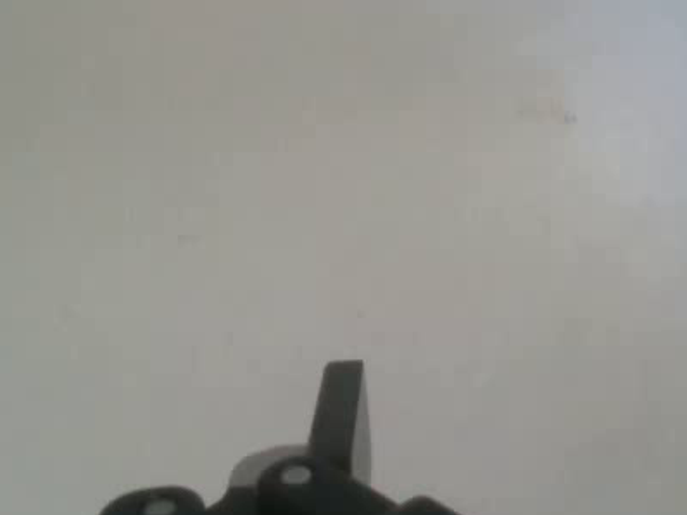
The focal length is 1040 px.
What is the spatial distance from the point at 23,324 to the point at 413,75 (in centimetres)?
16.3

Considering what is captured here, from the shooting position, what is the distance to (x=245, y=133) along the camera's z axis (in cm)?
37.9

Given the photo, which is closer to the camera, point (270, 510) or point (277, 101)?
point (270, 510)

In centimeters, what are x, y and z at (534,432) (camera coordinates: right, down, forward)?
(6.8, 6.2, 37.1)

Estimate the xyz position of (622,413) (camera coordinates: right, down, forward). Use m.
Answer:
(0.100, 0.056, 0.374)

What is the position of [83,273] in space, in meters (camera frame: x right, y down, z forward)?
(-0.090, 0.005, 0.370)

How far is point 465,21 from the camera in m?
0.388

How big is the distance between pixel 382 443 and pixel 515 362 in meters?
0.055

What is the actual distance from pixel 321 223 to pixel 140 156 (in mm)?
69

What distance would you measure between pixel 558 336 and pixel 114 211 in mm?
164

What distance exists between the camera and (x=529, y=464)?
369mm

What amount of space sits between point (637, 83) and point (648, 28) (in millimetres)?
23

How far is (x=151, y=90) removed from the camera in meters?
0.380

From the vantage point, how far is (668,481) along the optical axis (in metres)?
0.372

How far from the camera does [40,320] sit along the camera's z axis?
0.368 metres

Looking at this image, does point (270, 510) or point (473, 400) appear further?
point (473, 400)

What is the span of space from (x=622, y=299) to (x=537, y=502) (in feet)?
0.258

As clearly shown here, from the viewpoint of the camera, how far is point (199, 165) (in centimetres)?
37.7

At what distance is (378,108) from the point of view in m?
0.382

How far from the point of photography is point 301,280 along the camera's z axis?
37.2 centimetres

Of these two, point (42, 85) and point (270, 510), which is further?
point (42, 85)
